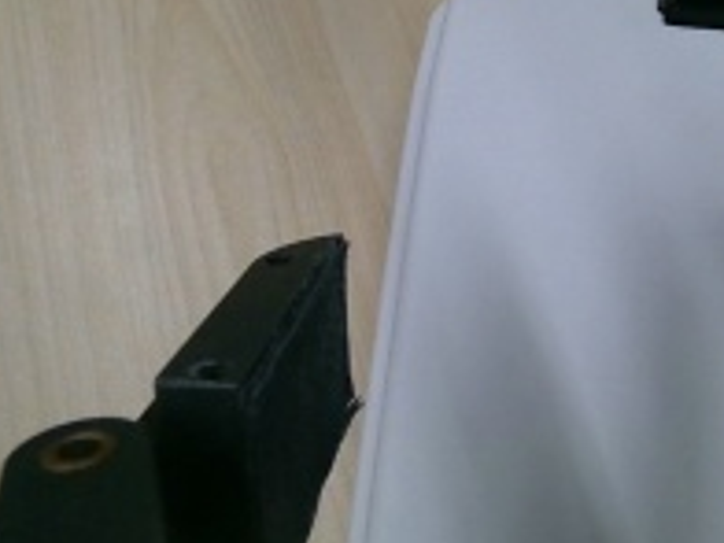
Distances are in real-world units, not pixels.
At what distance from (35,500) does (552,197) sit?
5.00 inches

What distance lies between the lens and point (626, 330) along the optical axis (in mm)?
161

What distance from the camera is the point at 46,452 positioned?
75 mm

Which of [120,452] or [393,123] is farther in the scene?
[393,123]

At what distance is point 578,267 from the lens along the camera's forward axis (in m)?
0.166

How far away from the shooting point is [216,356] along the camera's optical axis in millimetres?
79

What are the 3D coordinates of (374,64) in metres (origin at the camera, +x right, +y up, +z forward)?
(0.004, 0.057, 0.221)

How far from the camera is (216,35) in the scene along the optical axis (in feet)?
0.761

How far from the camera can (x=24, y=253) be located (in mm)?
223

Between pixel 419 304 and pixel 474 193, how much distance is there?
2.7cm

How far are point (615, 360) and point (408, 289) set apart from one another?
4.6cm

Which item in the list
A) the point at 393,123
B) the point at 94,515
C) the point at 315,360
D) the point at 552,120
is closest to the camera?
the point at 94,515

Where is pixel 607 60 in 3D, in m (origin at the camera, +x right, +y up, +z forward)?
(0.057, 0.049, 0.178)

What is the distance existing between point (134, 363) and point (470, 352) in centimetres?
8.9

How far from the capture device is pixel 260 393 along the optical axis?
0.077 m

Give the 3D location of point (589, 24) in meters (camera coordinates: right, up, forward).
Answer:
(0.054, 0.059, 0.181)

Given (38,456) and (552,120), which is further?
(552,120)

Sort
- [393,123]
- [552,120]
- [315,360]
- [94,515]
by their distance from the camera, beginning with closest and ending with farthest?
[94,515]
[315,360]
[552,120]
[393,123]

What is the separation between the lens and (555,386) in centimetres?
16.1

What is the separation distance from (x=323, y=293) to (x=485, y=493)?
0.082m

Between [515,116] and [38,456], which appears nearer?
[38,456]

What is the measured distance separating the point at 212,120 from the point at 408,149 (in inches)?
2.45

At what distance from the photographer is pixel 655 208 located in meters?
0.167
